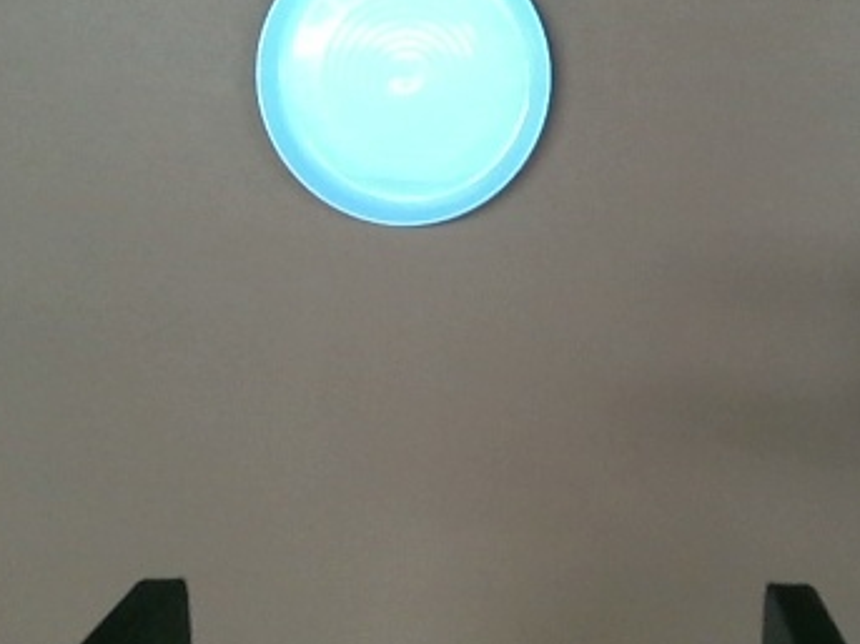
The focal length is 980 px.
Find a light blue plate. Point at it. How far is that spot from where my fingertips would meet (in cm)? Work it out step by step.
Where the fingertips would meet: pixel (476, 638), depth: about 16.4 cm
Light blue plate: pixel (404, 58), depth: about 61.4 cm
Forward = object depth - fingertip depth = 61.4 - 16.4 = 45.0 cm
Right of the fingertips: about -7.3 cm
Down from the fingertips: about -19.7 cm
Straight-line distance = sqrt(forward^2 + right^2 + down^2) = sqrt(45.0^2 + (-7.3)^2 + (-19.7)^2) = 49.7 cm
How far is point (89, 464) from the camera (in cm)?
66.9
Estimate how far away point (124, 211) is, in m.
0.643
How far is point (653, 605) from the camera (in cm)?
67.3
